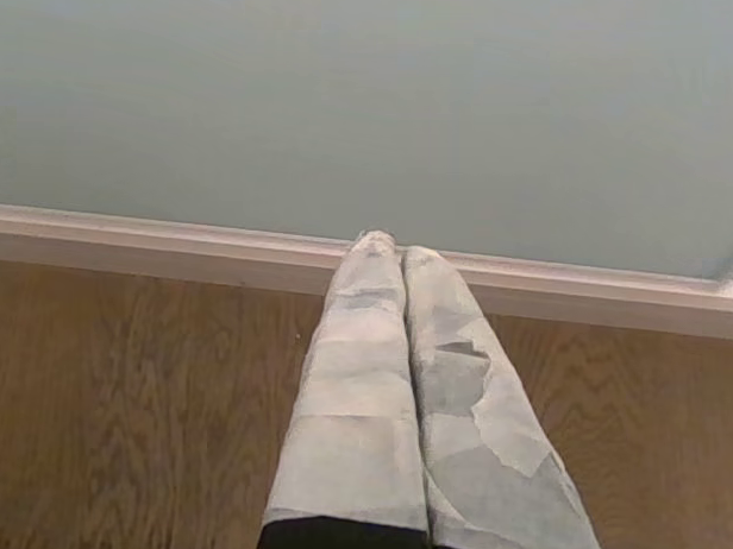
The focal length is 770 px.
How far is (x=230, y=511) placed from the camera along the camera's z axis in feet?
2.334

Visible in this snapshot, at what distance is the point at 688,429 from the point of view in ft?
2.603

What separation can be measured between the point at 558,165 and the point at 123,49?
0.346m

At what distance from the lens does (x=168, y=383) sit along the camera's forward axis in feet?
2.499

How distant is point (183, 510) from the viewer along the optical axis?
707mm

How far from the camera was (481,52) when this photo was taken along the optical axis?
20.30 inches

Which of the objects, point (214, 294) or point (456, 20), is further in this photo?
point (214, 294)

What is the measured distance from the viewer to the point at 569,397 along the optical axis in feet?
2.615

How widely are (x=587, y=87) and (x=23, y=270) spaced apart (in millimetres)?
595

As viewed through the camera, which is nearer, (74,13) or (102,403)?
(74,13)

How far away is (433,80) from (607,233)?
26.5 centimetres

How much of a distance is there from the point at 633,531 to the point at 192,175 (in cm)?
53.6

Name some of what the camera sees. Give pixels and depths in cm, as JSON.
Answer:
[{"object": "wood floor", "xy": [35, 447], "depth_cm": 71.9}, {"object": "door", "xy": [275, 32], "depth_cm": 50.9}]

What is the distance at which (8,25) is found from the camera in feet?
1.695

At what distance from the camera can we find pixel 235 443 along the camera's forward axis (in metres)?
0.740

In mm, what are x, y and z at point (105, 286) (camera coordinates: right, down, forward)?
(-280, 13, 803)

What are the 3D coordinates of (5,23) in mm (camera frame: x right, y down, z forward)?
(-247, -172, 514)

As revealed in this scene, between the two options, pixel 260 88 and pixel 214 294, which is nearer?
pixel 260 88
